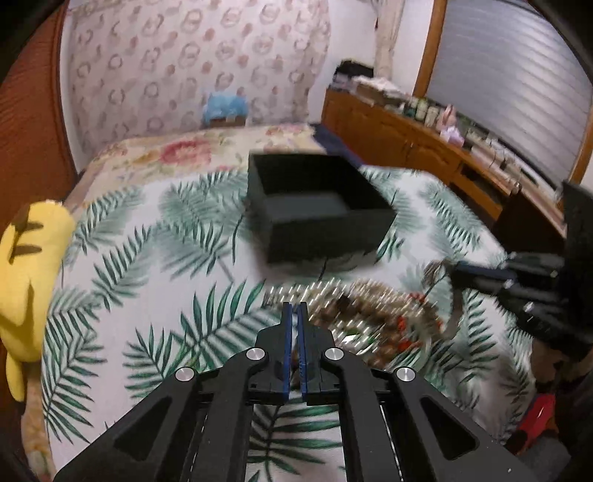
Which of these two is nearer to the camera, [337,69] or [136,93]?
[136,93]

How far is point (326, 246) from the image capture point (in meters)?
0.212

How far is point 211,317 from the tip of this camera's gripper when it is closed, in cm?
7.9

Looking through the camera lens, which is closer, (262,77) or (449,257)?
(449,257)

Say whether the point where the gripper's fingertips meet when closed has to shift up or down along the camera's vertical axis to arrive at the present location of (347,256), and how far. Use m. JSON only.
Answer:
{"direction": "up", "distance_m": 0.031}

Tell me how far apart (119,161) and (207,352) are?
1139mm

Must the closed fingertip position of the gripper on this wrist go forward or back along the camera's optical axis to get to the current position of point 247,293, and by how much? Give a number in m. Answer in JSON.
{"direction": "forward", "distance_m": 0.059}

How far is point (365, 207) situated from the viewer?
25.5 centimetres

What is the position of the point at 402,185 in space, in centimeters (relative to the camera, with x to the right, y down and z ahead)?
(19.2, -12.0, 36.9)

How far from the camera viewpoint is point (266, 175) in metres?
0.266

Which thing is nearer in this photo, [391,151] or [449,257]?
[449,257]

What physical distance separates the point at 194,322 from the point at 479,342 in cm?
28.9

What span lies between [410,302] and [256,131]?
1.295 metres

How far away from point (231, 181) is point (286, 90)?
6.393 feet

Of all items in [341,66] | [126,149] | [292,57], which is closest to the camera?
[126,149]

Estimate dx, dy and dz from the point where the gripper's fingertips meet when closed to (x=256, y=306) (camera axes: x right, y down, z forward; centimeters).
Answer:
(-3.2, 0.9, 5.1)

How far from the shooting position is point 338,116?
181.2 cm

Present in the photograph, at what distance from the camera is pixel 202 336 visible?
15.6 centimetres

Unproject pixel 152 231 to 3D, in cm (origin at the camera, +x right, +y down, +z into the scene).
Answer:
(-16.0, -2.3, 21.8)

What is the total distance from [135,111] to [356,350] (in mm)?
2130

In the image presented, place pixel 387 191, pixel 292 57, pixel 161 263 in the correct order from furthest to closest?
pixel 292 57, pixel 387 191, pixel 161 263

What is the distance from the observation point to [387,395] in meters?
0.063

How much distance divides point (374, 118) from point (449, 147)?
2.194 feet

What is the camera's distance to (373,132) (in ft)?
4.950

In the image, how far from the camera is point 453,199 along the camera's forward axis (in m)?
0.389

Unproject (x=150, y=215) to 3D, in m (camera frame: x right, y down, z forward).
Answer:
(-0.176, -0.045, 0.234)

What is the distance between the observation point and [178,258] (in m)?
0.200
